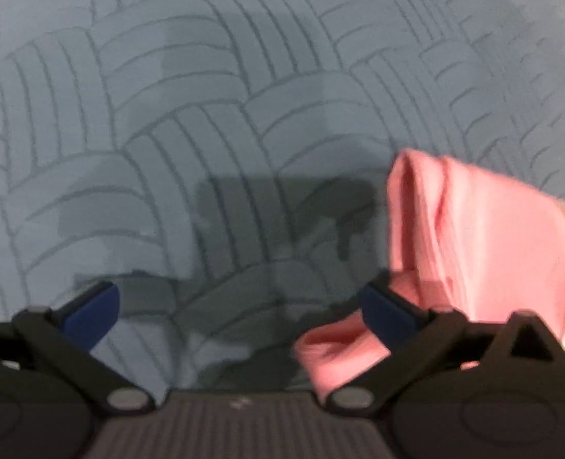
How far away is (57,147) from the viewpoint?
153mm

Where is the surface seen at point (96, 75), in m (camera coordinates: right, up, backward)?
(-0.091, 0.076, -0.161)

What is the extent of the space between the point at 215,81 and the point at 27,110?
0.098m

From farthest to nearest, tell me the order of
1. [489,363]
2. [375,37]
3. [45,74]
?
[375,37] → [45,74] → [489,363]

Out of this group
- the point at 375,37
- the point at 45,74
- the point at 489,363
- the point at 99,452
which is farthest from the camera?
the point at 375,37

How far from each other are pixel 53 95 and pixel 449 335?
19.1 centimetres

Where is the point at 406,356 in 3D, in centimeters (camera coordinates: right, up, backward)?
(2.7, -2.8, -7.7)

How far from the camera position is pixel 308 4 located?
0.203 meters

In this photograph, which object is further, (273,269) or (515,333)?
(273,269)

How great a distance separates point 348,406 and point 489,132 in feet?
0.808

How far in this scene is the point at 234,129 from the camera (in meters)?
0.179

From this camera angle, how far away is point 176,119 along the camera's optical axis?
0.170 metres

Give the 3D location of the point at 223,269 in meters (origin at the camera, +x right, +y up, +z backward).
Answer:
(-0.026, -0.018, -0.170)

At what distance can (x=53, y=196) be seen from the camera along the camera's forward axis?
15.1cm

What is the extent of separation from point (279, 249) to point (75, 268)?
0.095 metres

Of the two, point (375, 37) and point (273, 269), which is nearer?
point (273, 269)

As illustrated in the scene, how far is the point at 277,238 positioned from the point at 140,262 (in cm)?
6.4

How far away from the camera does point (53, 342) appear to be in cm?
7.1

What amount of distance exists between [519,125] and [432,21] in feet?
0.352

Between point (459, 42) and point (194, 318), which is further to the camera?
point (459, 42)

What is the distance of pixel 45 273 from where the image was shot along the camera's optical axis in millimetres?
147

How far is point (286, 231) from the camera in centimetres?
18.1

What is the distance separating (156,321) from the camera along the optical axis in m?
0.158
